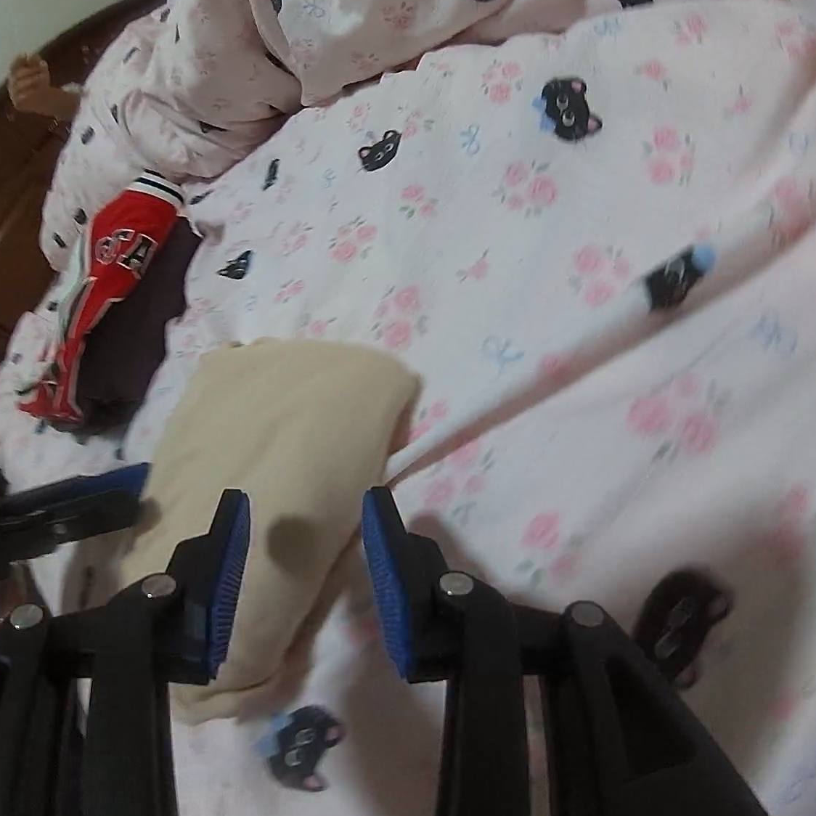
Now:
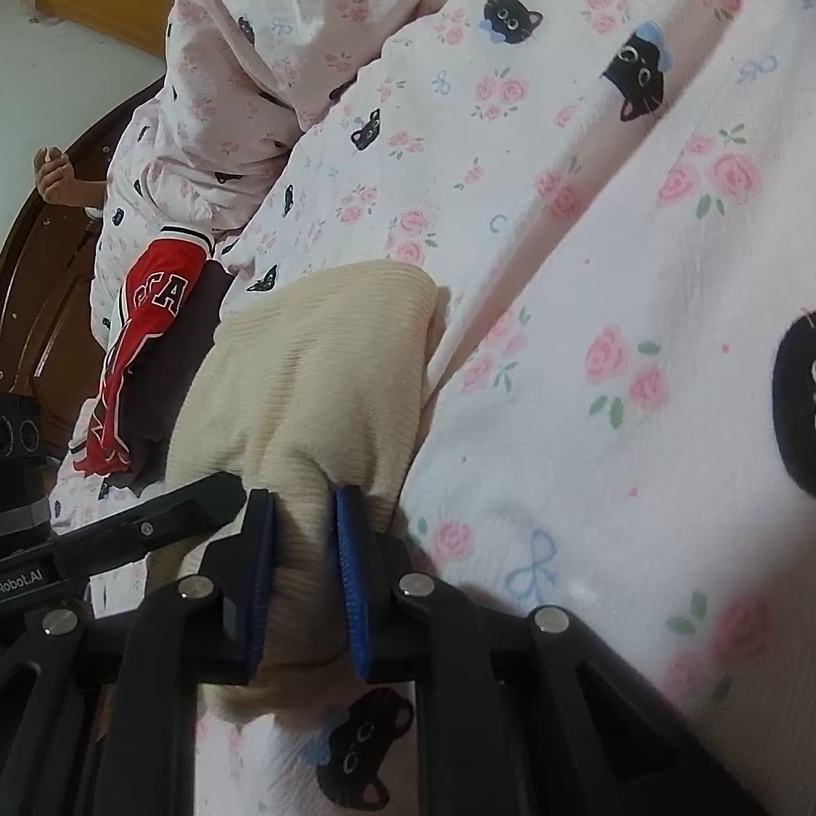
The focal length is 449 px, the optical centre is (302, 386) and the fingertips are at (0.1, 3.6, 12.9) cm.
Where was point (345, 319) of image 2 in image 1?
[326, 404]
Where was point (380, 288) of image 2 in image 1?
[363, 378]
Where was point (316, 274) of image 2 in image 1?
[301, 330]
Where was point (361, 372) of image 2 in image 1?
[332, 455]
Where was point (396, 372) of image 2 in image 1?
[363, 458]
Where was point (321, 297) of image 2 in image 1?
[306, 372]
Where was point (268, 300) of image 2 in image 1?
[253, 353]
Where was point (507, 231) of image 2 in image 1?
[495, 368]
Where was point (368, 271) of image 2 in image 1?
[355, 356]
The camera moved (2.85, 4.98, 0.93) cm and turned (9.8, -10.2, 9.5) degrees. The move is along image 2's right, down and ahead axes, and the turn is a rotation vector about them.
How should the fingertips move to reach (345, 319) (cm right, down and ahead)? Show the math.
In image 1: (326, 404)
Lens distortion: small
Corrected for the turn = (326, 404) rotated by (-9.8, 10.2, -9.5) degrees = (418, 472)
Shift in y = 472 - 319 = 153 px
Pixels from centre = 472 - 386 = 86 px
Depth = (focal length × move down - pixels from centre × move ahead) / shift = (449 × 4.98 - 86 × 0.93) / 153 = (2236.02 - 79.98) / 153 = 2156.04 / 153 = 14.1 cm
Right of the camera = (x - centre x) × depth / focal length = (345 - 302) × 14.1 / 449 = 1.4 cm
Down from the camera = (y - centre y) × depth / focal length = (319 - 386) × 14.1 / 449 = -2.1 cm
Offset = (right, down, depth) - fingertips = (1.4, -2.1, 14.1) - (0.1, 3.6, 12.9) = (1.3, -5.7, 1.2) cm
If I closed now, would that point be between the fingertips? no
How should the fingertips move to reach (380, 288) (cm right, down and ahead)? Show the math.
In image 1: (363, 378)
Lens distortion: small
Corrected for the turn = (363, 378) rotated by (-9.8, 10.2, -9.5) degrees = (452, 439)
Shift in y = 439 - 288 = 151 px
Pixels from centre = 439 - 386 = 53 px
Depth = (focal length × move down - pixels from centre × move ahead) / shift = (449 × 4.98 - 53 × 0.93) / 151 = (2236.02 - 49.29) / 151 = 2186.73 / 151 = 14.5 cm
Right of the camera = (x - centre x) × depth / focal length = (380 - 302) × 14.5 / 449 = 2.5 cm
Down from the camera = (y - centre y) × depth / focal length = (288 - 386) × 14.5 / 449 = -3.2 cm
Offset = (right, down, depth) - fingertips = (2.5, -3.2, 14.5) - (0.1, 3.6, 12.9) = (2.4, -6.8, 1.6) cm
If I closed now, would that point be between the fingertips? no
